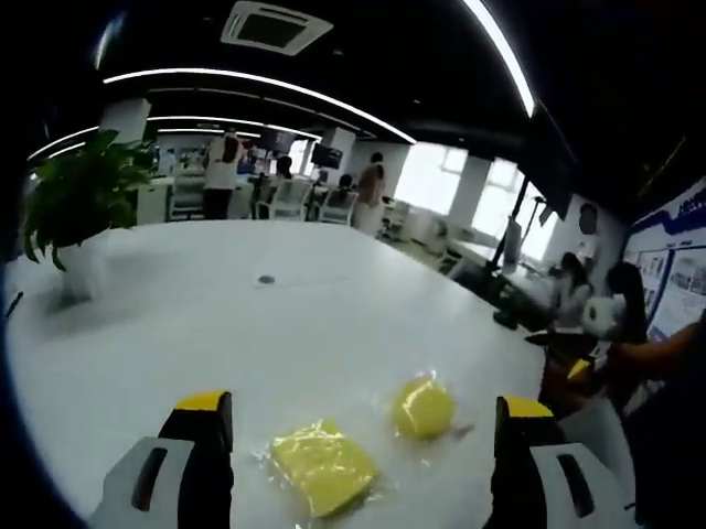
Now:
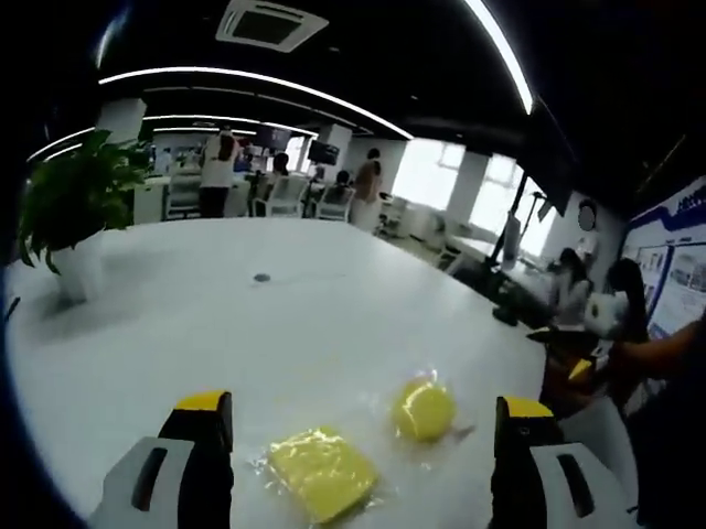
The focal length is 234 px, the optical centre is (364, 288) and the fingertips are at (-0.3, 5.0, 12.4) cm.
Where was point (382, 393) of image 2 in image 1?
[382, 392]
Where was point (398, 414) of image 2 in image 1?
[398, 414]
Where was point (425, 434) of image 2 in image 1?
[424, 432]
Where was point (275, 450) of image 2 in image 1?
[278, 444]
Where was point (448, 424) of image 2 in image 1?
[447, 423]
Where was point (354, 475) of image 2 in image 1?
[355, 470]
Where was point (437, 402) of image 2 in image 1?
[436, 402]
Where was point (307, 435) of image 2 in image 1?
[310, 430]
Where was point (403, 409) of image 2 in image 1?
[402, 408]
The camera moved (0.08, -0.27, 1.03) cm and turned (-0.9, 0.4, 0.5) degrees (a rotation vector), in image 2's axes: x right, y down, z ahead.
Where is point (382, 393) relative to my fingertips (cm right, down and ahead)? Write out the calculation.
Same point in image 1: (382, 392)
Lens distortion: small
Corrected for the turn = (382, 392) rotated by (0.9, -0.4, -0.5) degrees = (381, 387)
Disparity in y = 387 - 393 = -6 px, too small to triangulate
Depth by eye ≈ 30.7 cm
Right of the camera ≈ 2.4 cm
Down from the camera ≈ 14.8 cm
Offset = (right, down, depth) - fingertips = (2.4, 14.8, 30.7) - (-0.3, 5.0, 12.4) = (2.7, 9.8, 18.3) cm
Between the fingers? no
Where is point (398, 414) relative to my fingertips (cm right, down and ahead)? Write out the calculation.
Same point in image 1: (398, 414)
Lens distortion: too large to triangulate
Depth by eye ≈ 24.8 cm
Right of the camera ≈ 4.0 cm
Down from the camera ≈ 15.1 cm
Offset = (right, down, depth) - fingertips = (4.0, 15.1, 24.8) - (-0.3, 5.0, 12.4) = (4.3, 10.1, 12.4) cm
Between the fingers? no
